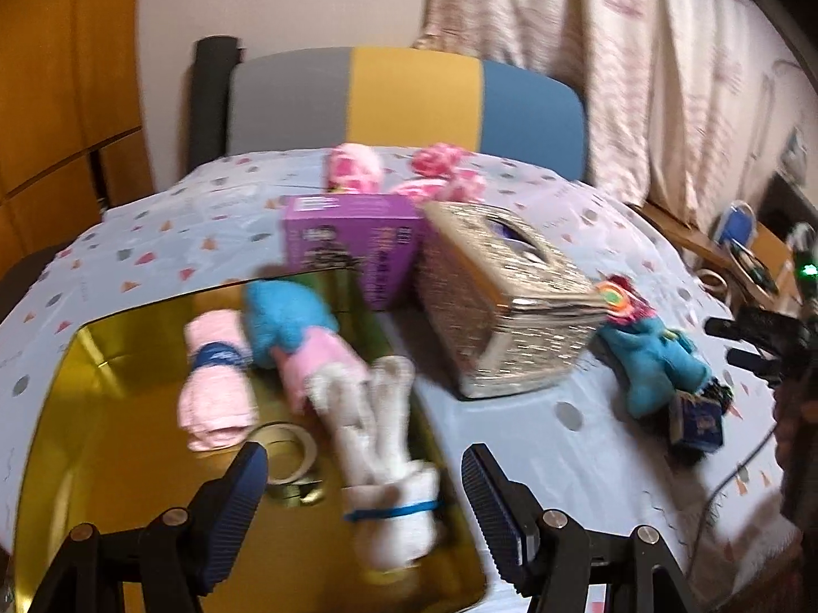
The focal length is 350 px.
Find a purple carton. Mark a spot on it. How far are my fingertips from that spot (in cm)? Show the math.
Where the fingertips would meet: pixel (363, 446), depth ≈ 13.1 cm
Purple carton: pixel (371, 232), depth ≈ 28.2 cm
Ahead = object depth − fingertip depth = 28.2 − 13.1 = 15.1 cm
Right of the fingertips ≈ 0.7 cm
Down from the fingertips ≈ -13.9 cm
Total distance = √(ahead² + right² + down²) = √(15.1² + 0.7² + (-13.9)²) = 20.5 cm
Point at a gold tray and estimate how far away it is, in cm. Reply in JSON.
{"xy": [111, 461], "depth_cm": 21.2}
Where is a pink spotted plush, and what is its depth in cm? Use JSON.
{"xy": [352, 166], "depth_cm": 35.1}
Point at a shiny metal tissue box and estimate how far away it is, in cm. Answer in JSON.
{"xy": [512, 314], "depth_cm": 20.7}
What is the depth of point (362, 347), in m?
0.29
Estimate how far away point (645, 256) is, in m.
0.48
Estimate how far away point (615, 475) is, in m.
0.22
